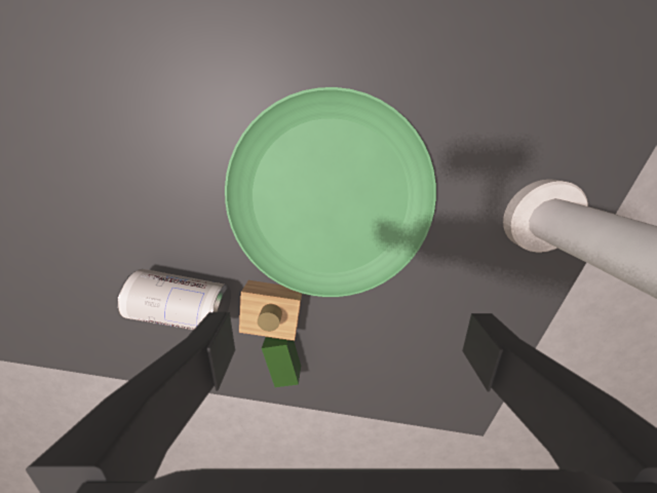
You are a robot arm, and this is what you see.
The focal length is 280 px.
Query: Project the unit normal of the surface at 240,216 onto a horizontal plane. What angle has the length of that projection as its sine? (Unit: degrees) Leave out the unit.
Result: 32
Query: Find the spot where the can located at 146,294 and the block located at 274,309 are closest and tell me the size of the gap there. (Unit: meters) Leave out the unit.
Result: 0.021
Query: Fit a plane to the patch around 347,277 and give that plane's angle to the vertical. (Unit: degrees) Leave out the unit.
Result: 63
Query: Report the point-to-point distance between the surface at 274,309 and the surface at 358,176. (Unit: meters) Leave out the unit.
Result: 0.202
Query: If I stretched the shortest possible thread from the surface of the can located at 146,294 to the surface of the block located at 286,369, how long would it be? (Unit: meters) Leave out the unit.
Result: 0.064
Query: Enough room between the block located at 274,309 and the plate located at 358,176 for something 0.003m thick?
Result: Yes
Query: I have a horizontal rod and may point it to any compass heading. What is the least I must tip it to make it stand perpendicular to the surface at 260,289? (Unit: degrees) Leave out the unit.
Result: 1
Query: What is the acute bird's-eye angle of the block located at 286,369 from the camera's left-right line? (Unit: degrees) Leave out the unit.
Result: 79
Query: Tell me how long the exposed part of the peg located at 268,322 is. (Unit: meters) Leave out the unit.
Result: 0.021
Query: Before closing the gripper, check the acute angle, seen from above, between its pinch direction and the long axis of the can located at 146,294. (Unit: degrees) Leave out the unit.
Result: 11
